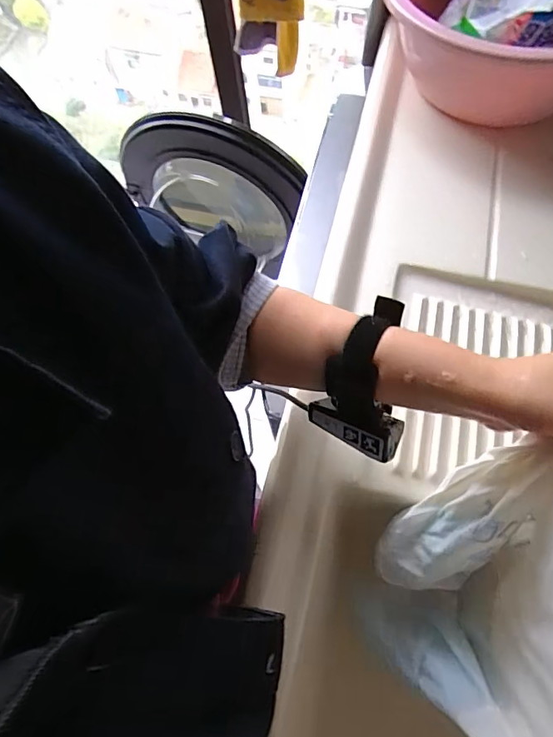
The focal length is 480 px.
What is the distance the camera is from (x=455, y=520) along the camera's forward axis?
0.393 m

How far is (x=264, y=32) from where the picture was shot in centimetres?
81.2

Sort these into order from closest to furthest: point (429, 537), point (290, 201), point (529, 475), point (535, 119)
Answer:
point (529, 475)
point (429, 537)
point (535, 119)
point (290, 201)

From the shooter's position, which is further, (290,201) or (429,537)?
(290,201)

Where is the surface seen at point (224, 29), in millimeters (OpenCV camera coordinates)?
(-113, -758, 1001)

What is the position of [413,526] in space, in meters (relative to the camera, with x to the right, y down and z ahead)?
(0.123, 0.136, 0.427)

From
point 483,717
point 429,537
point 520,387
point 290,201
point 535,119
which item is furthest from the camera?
point 290,201

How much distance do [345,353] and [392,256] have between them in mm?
250

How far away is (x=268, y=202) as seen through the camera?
3.109ft

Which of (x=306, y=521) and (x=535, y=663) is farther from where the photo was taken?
(x=306, y=521)

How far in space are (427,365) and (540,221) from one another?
1.271ft

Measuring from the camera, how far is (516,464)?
0.329 meters

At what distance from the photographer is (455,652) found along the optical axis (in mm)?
422

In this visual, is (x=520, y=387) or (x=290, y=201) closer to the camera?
(x=520, y=387)

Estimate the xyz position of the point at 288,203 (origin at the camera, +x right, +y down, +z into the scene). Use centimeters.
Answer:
(2.8, -33.8, 93.1)

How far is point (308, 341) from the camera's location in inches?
13.21

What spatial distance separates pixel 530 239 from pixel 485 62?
0.213 metres

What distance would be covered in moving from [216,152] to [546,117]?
59.0cm

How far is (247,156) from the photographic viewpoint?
89.3 cm

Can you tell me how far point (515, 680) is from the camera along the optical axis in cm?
36.3

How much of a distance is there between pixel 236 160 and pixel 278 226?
0.503 ft

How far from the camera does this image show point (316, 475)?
17.34 inches

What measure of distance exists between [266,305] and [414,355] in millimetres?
111
